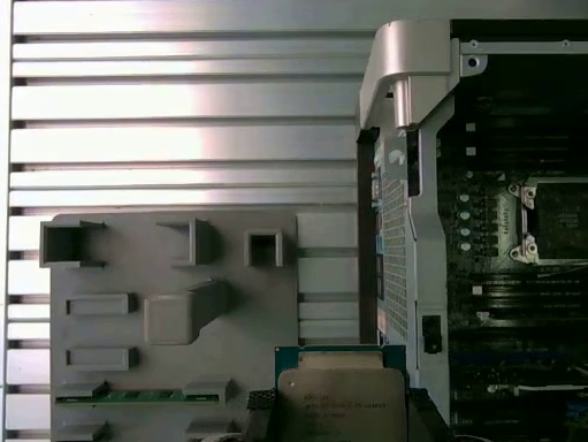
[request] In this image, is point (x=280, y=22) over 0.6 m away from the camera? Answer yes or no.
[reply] no
